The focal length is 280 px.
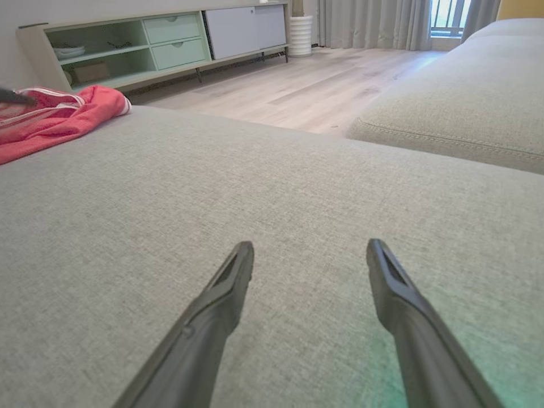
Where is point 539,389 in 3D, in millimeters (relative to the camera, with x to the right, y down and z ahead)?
(83, 58, 71)

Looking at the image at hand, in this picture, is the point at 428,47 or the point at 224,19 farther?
the point at 428,47

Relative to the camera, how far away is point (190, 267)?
137 mm

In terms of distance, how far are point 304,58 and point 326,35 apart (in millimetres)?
837

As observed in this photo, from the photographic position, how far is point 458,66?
547 mm

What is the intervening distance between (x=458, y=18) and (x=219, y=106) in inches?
107.82

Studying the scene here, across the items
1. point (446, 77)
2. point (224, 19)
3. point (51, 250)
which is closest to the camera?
point (51, 250)

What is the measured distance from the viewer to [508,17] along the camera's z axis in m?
1.800

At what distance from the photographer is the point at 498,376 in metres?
0.076

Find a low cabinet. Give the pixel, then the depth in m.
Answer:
(158, 45), 1.978 m

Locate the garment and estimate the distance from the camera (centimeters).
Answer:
[28, 128], 35.5 centimeters

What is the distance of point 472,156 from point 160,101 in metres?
2.102

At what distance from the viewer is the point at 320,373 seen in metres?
0.087

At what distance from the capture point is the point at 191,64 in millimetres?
2172

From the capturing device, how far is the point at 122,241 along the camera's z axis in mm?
162

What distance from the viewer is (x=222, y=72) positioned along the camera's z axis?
2.742 meters

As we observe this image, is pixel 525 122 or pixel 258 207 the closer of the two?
pixel 258 207

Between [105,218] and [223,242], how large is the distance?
3.37 inches

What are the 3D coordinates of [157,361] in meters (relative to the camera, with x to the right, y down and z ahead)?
(-0.026, 0.035, 0.062)
